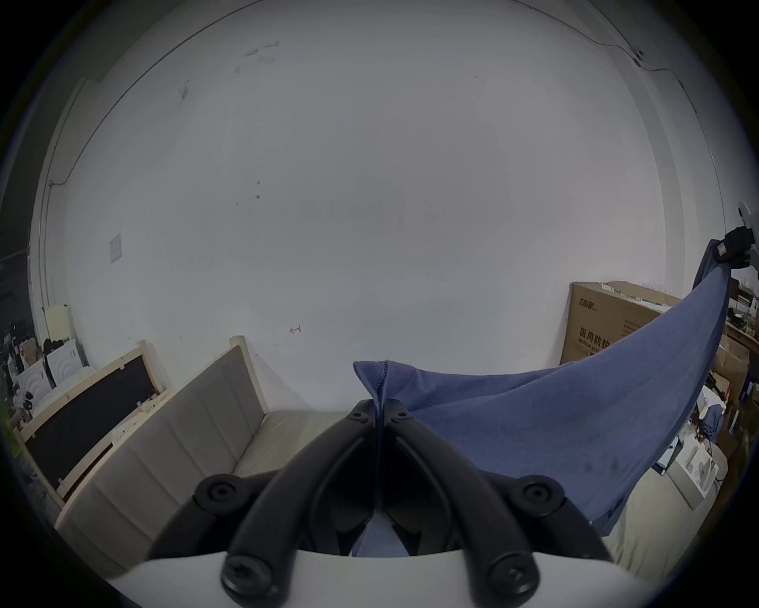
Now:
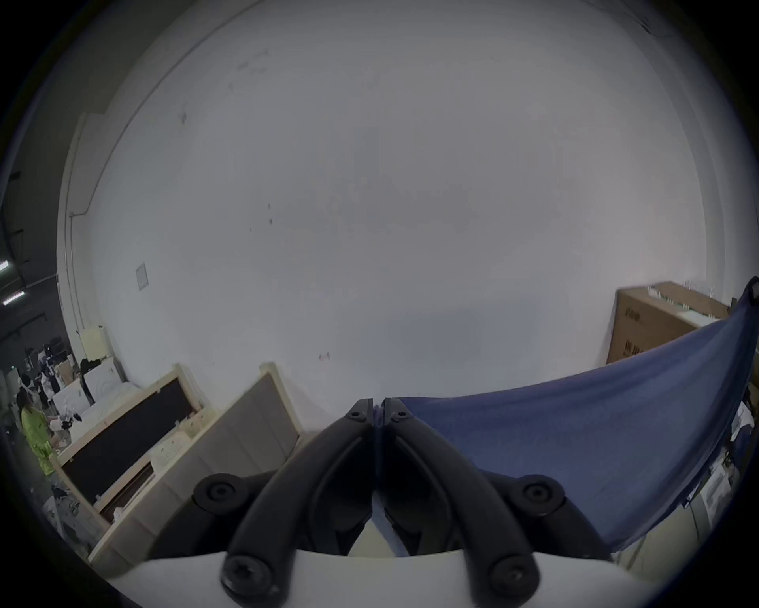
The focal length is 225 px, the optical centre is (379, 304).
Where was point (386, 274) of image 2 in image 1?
[361, 251]
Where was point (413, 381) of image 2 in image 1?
[380, 356]
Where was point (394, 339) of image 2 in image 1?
[364, 313]
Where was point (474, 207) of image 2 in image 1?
[445, 199]
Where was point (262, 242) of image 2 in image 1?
[247, 215]
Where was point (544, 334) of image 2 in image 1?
[502, 317]
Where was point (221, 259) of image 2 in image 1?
[203, 229]
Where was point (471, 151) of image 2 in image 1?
[447, 153]
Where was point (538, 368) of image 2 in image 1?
[497, 349]
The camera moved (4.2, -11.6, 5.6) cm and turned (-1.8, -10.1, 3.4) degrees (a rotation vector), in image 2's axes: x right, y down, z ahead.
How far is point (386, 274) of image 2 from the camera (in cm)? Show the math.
Match in image 1: (361, 251)
Lens distortion: small
Without the rotation = (361, 251) rotated by (1.8, 10.1, -3.4) degrees = (397, 243)
Parallax in y = 243 - 274 = -31 px
Pixels from centre = 243 - 304 = -61 px
Depth = (focal length * move down - pixels from centre * move ahead) / parallax = (225 * (-11.6) - (-61) * 5.6) / (-31) = (-2610 - (-341.6)) / (-31) = -2268.4 / (-31) = 73.2 cm
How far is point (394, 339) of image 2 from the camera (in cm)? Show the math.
Match in image 1: (364, 313)
Lens distortion: small
Without the rotation = (364, 313) rotated by (1.8, 10.1, -3.4) degrees = (404, 306)
Parallax in y = 306 - 339 = -33 px
Pixels from centre = 306 - 304 = 2 px
Depth = (focal length * move down - pixels from centre * move ahead) / parallax = (225 * (-11.6) - 2 * 5.6) / (-33) = (-2610 - 11.2) / (-33) = -2621.2 / (-33) = 79.4 cm
